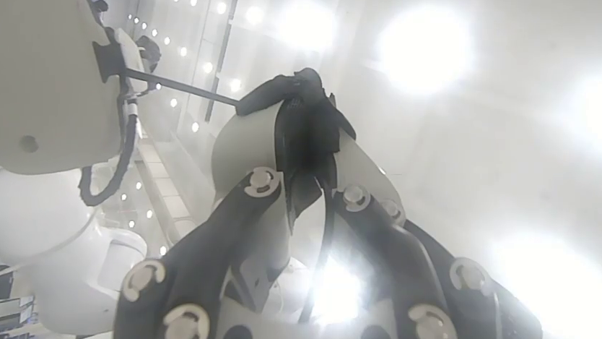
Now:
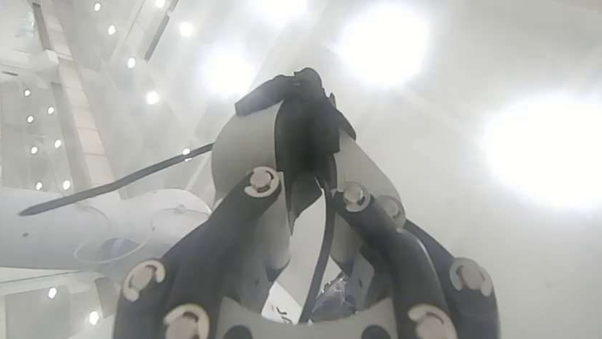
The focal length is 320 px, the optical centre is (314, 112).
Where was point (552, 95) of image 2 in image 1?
out of view
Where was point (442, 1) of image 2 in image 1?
out of view
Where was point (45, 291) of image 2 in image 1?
out of view
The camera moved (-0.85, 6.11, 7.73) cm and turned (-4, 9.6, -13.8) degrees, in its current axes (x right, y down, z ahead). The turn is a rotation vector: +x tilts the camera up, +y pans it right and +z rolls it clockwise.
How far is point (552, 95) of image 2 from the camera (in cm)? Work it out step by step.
In image 1: out of view, so can't triangulate
Depth ≈ 339.9 cm
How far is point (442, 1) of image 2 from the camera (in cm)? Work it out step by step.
In image 1: out of view, so can't triangulate
Depth ≈ 406.2 cm
